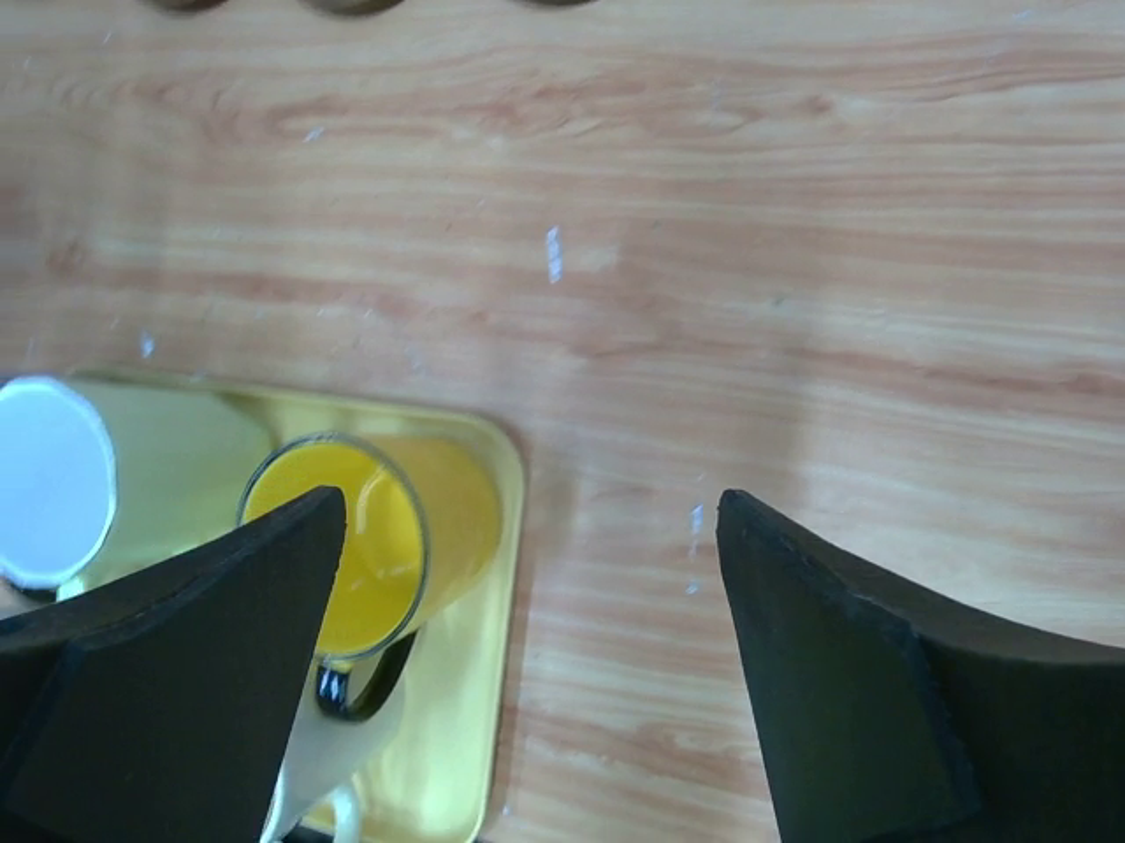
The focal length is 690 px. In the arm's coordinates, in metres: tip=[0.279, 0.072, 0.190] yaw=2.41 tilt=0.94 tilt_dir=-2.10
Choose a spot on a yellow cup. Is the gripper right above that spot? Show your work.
Yellow cup: pixel (424, 504)
Spot straight below the gripper: (644, 475)
Gap right in the image ≈ -0.071 m
Gap up in the image ≈ -0.009 m
Image right, in the arm's axes = (cos(yaw), sin(yaw)) = (cos(2.41), sin(2.41)) = (-0.744, 0.668)
Image up, in the arm's axes = (-sin(yaw), cos(yaw)) = (-0.668, -0.744)
Move = gap right × image right + gap up × image up = -0.071 × (-0.744, 0.668) + (-0.009) × (-0.668, -0.744) = (0.059, -0.041) m
Target = tip + move = (0.279, 0.072) + (0.059, -0.041) = (0.338, 0.031) m
Distance to move = √(0.059² + (-0.041)²) = 0.072 m
Lined up (within 0.02 m)? 0.072 ≥ 0.02, so no
